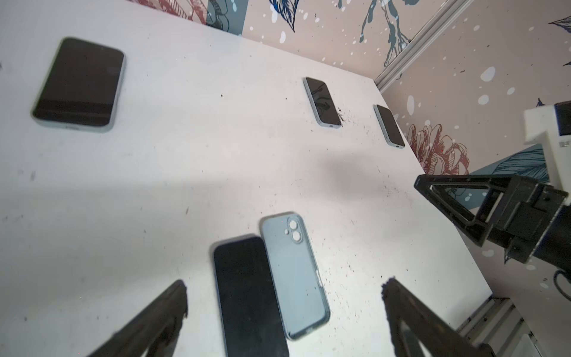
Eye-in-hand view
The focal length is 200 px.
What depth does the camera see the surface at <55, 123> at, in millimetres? I'd say 241 millimetres.
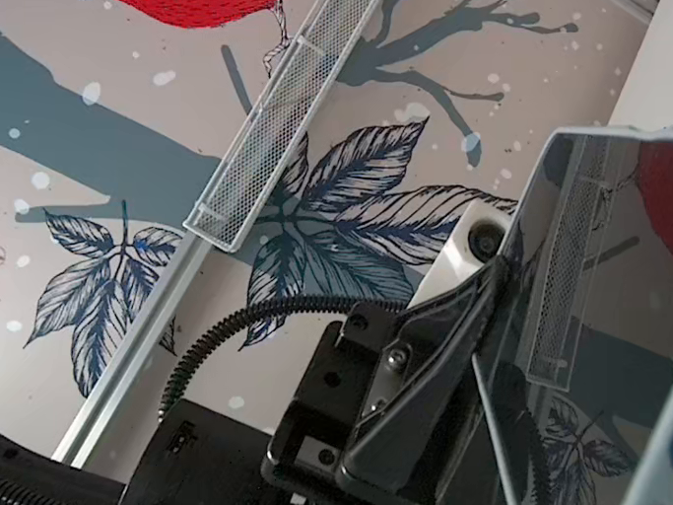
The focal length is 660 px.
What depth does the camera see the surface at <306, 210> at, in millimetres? I'd say 819 millimetres.
